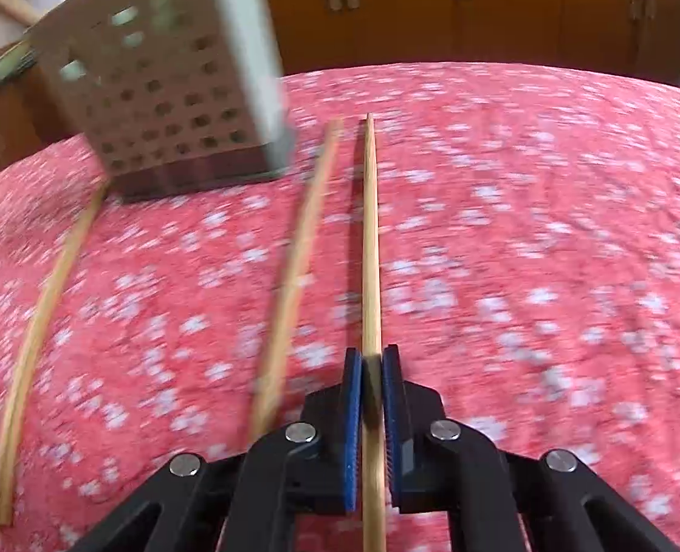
Question: Guess how far the point at (445, 468) is from the lens.
A. 17 mm
B. 64 mm
C. 9 mm
D. 33 mm
Answer: B

Question: Can you estimate how far the point at (412, 15) is from the perforated holder at (160, 94)?
A. 339 mm
B. 1217 mm
C. 794 mm
D. 519 mm
Answer: B

Question: What's the additional depth of the point at (175, 160) compared with the perforated holder at (160, 94)?
A. 22 mm
B. 36 mm
C. 8 mm
D. 13 mm
Answer: B

Question: In three-dimensional space, how far apart are the point at (530, 136) and the point at (176, 200)?
A. 485 mm
B. 226 mm
Answer: B

